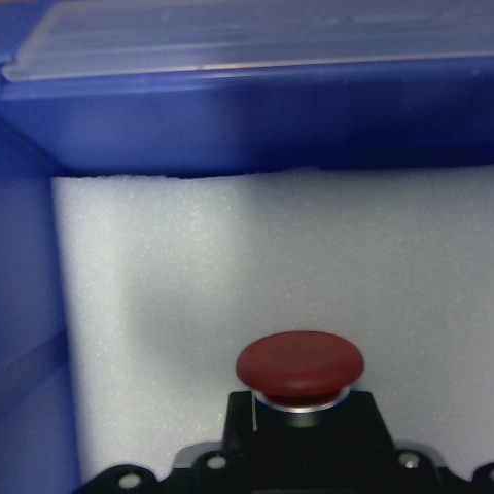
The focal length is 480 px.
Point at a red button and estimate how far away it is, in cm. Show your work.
Position in the image: (295, 367)
Edges: (238, 373), (362, 364)
Size in the image = sqrt((362 - 238)^2 + (373 - 364)^2) = 124 px
Physical size: about 3.9 cm
Depth = focal length * physical size / size in the image = 480 * 3.9 / 124 = 15.1 cm
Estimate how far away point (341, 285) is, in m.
0.187
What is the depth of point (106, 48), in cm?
15.4
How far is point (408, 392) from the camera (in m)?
0.193
